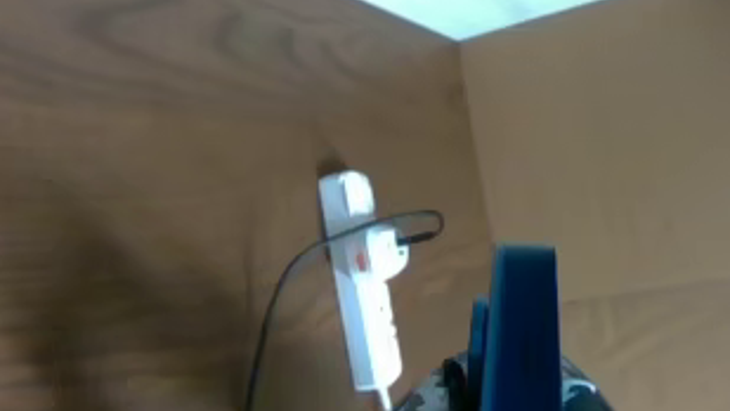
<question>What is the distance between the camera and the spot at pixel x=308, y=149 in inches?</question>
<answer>~29.5 in</answer>
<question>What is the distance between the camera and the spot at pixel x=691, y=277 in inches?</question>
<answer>~37.7 in</answer>
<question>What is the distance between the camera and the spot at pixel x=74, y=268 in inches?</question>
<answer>~20.0 in</answer>
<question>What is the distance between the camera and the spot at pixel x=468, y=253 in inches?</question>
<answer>~41.0 in</answer>
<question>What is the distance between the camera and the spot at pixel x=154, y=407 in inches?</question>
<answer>~21.3 in</answer>
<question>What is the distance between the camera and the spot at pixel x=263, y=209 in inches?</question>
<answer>~26.7 in</answer>
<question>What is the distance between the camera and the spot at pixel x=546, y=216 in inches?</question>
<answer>~41.9 in</answer>
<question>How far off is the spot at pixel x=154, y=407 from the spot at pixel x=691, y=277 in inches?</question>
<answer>~27.5 in</answer>
